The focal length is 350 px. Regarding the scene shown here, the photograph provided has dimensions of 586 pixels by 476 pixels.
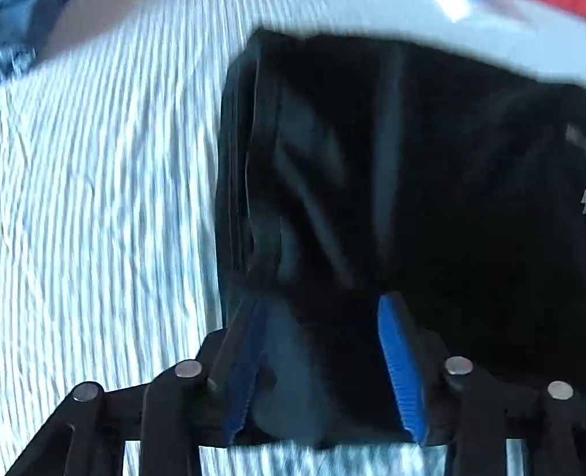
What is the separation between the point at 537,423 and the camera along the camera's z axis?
0.058 meters

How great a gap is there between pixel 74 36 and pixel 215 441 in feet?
1.409

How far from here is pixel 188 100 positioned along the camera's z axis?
274 mm

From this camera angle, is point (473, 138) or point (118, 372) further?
point (473, 138)

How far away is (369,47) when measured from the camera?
28.9cm

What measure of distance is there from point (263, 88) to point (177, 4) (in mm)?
192

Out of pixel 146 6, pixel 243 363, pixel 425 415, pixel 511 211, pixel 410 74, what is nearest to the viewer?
pixel 425 415

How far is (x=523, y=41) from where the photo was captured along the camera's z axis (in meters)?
0.350

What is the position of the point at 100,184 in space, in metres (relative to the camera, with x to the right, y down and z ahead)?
(-0.149, -0.039, 0.243)

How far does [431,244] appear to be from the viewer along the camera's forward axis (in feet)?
0.766

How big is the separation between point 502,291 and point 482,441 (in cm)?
20.9

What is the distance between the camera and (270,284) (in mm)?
217

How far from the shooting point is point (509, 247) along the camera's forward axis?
23.8cm

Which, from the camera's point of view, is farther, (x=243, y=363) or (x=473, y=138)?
(x=473, y=138)

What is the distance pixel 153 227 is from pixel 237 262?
0.067m

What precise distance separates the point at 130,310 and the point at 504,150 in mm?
328

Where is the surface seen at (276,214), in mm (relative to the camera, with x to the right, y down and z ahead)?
(-11, -15, 231)

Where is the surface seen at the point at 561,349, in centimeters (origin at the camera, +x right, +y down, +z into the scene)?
(20.8, 9.3, 21.0)

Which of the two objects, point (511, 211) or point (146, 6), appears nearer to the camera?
point (511, 211)

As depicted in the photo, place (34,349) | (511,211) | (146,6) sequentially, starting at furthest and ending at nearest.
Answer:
(146,6)
(511,211)
(34,349)

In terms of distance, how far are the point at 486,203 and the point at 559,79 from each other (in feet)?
0.906

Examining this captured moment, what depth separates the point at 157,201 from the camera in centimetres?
24.2

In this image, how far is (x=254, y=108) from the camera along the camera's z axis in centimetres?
26.1
